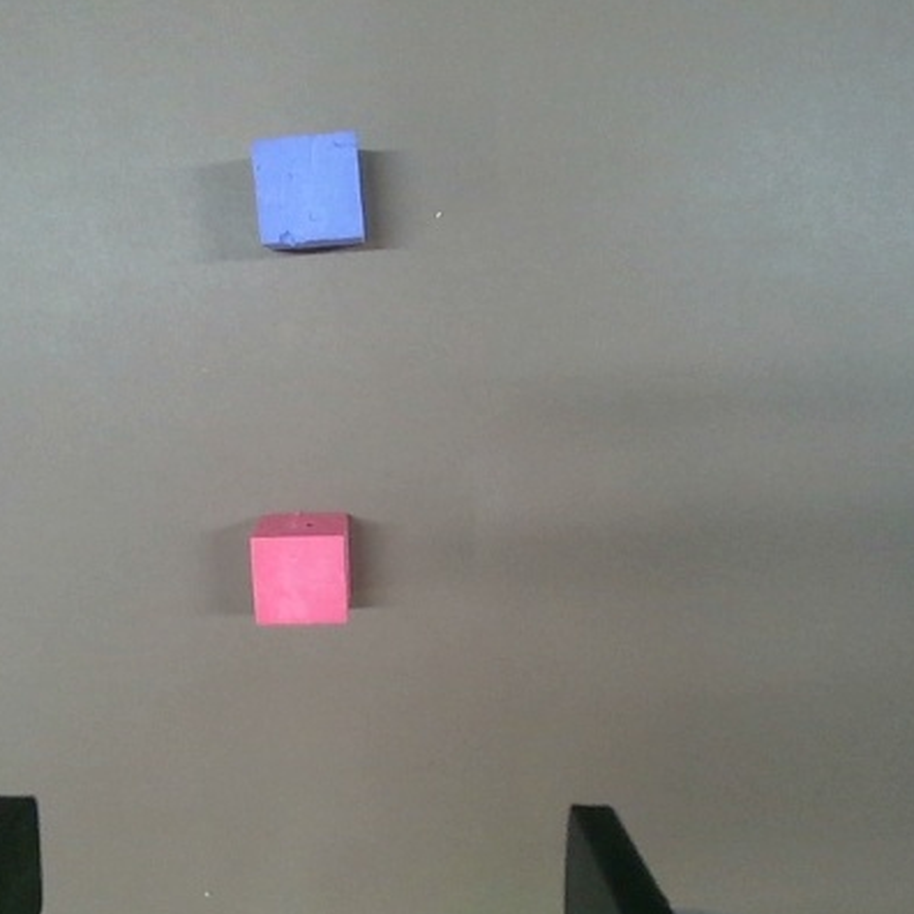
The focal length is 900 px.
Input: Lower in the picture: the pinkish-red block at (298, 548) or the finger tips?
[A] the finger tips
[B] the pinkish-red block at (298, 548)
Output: [A] the finger tips
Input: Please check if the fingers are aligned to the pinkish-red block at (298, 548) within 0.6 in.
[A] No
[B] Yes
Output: [A] No
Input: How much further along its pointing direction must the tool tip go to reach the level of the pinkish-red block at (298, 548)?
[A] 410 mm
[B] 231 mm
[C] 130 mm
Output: [A] 410 mm
